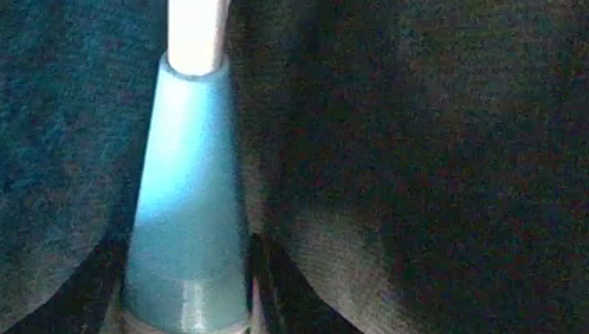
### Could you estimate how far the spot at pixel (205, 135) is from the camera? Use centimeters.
approximately 10.4 centimeters

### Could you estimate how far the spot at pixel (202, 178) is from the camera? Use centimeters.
approximately 10.6 centimeters

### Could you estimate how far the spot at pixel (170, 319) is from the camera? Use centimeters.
approximately 11.4 centimeters

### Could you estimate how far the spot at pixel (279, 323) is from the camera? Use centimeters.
approximately 9.7 centimeters

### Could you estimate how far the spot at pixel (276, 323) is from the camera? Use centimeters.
approximately 9.7 centimeters

